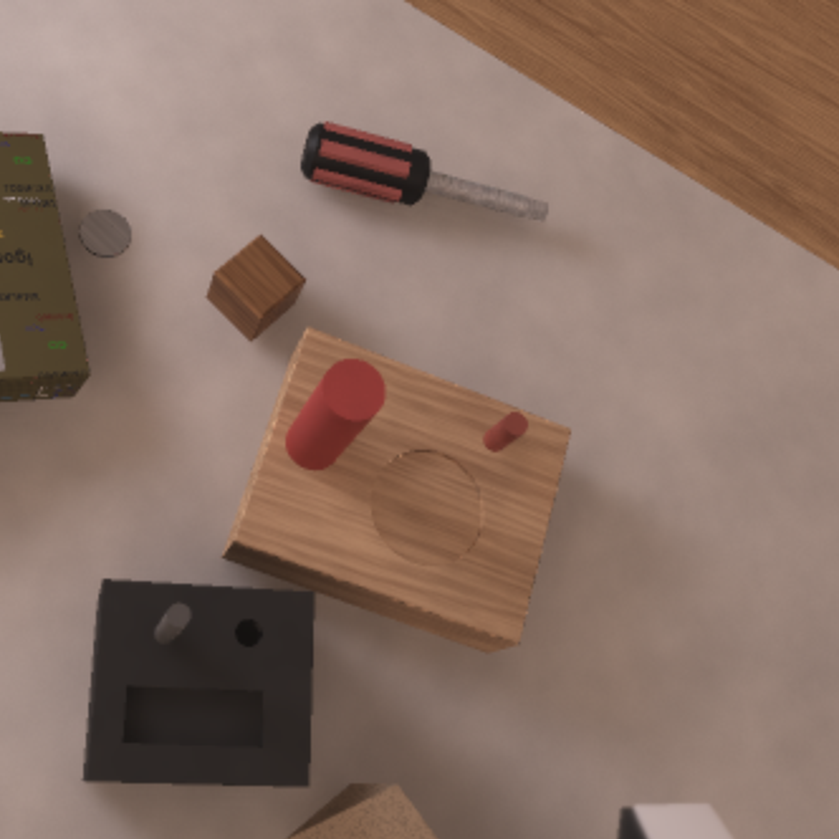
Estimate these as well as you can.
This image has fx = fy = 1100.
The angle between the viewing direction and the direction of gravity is 25°.
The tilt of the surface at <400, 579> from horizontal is 0°.
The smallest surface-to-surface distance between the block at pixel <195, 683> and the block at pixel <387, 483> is 12 millimetres.
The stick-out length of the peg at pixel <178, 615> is 45 millimetres.
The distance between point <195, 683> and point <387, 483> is 111 millimetres.
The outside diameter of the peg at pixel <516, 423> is 9 millimetres.
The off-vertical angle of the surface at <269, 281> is 90°.
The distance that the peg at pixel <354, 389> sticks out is 63 millimetres.
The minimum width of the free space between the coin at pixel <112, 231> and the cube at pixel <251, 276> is 38 millimetres.
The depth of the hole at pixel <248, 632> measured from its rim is 7 millimetres.
